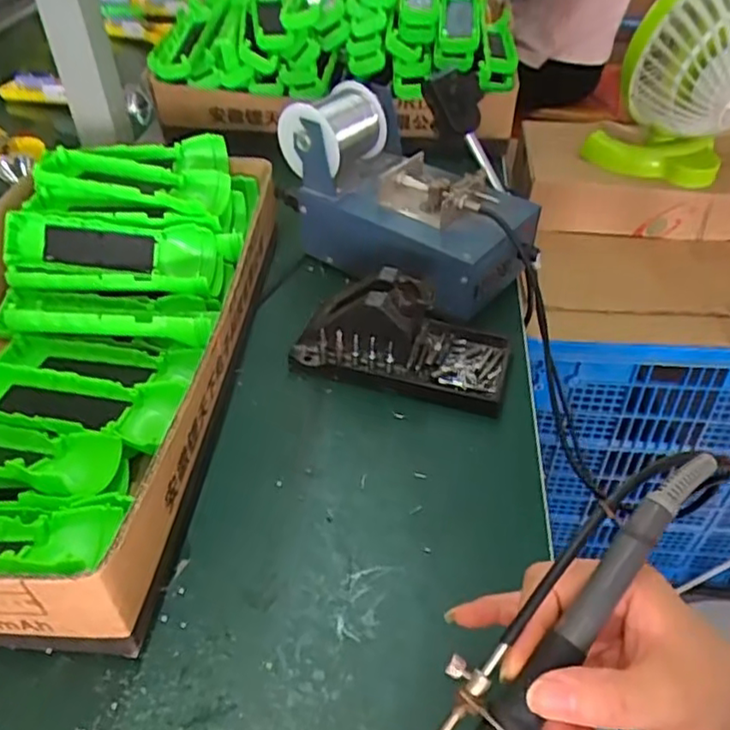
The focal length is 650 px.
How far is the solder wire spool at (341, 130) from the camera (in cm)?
55.8
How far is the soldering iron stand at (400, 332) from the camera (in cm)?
48.6
